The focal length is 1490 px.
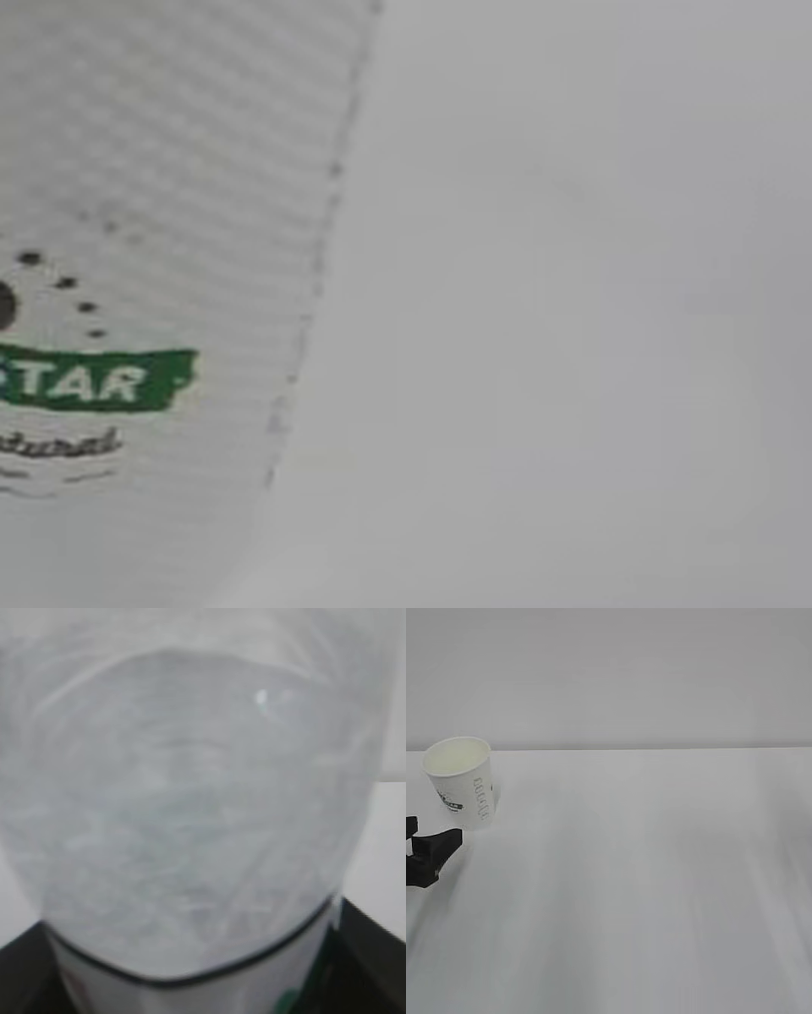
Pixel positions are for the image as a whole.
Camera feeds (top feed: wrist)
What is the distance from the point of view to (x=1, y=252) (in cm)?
14.5

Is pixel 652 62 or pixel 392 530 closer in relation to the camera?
pixel 392 530

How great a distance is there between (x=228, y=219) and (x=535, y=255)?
0.448 ft

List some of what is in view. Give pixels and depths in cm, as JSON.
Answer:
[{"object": "paper cup", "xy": [28, 155], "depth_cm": 13.5}]

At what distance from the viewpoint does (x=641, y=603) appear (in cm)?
22.2

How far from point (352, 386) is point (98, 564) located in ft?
0.233

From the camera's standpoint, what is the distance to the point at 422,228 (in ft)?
0.938

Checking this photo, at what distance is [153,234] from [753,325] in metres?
0.154

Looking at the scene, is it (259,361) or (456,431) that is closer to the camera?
(259,361)

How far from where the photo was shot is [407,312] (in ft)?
0.874

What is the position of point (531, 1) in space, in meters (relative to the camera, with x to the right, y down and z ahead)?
(0.029, -0.071, 0.357)

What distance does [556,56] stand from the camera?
33.9 centimetres

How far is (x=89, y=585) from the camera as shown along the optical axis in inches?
7.60

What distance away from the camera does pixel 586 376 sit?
25.9 centimetres

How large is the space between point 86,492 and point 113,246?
0.140ft

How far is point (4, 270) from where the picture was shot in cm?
14.7

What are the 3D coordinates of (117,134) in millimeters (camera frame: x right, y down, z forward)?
(-27, -16, 136)
